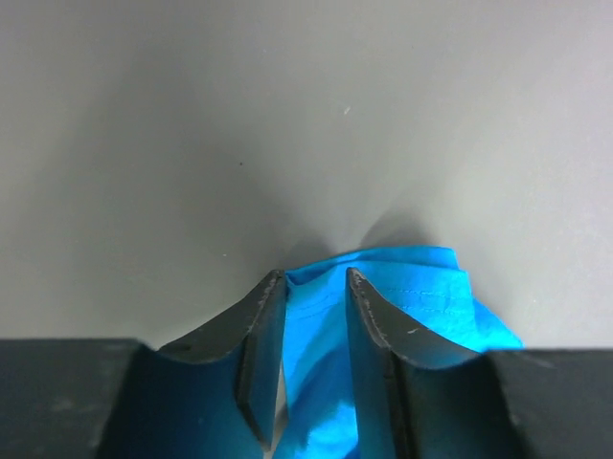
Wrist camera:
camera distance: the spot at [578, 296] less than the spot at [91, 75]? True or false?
false

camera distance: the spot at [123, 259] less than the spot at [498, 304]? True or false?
true

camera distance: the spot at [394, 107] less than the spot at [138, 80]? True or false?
false

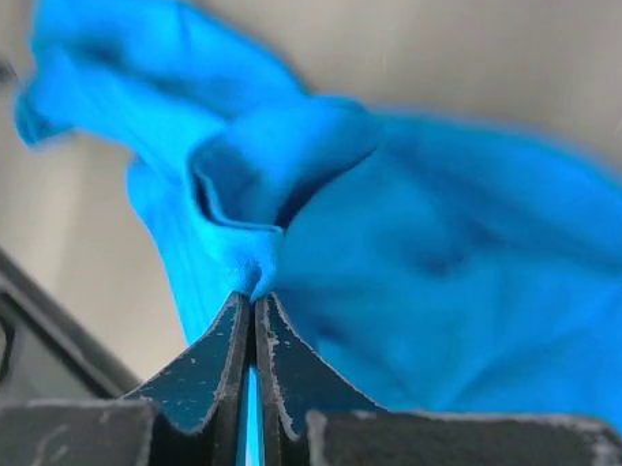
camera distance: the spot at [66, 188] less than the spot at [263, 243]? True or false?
false

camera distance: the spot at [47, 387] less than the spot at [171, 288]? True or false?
false

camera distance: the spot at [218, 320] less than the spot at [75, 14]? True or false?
true

